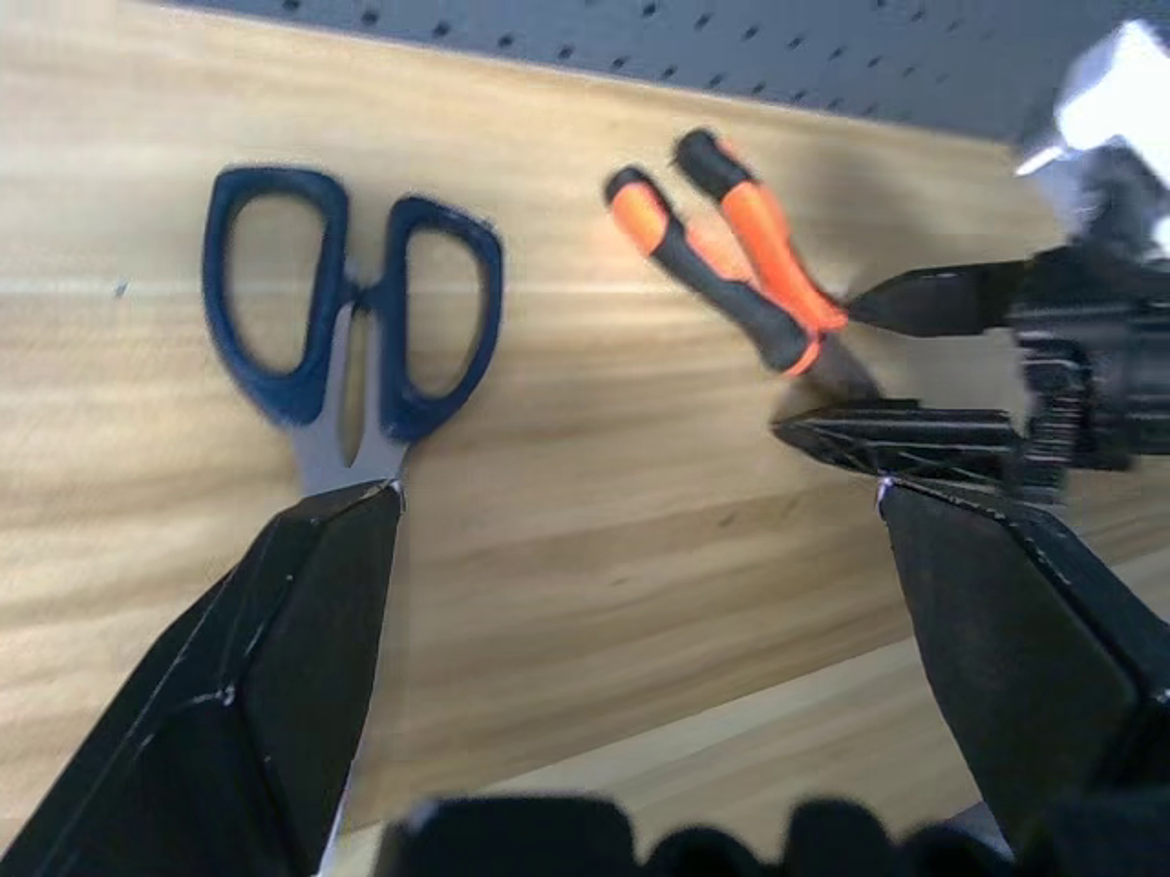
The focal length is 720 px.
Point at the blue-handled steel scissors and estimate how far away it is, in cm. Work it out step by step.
Pixel: (302, 401)
Endpoints: (211, 330), (498, 330)
Size in the image = 498 − 211 = 287 px
Real size ≈ 7.7 cm
Distance from the camera = focal length × real size / size in the image = 720 × 7.7 / 287 = 19.3 cm
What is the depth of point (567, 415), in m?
0.223
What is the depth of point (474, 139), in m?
0.240
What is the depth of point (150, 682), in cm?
6.2
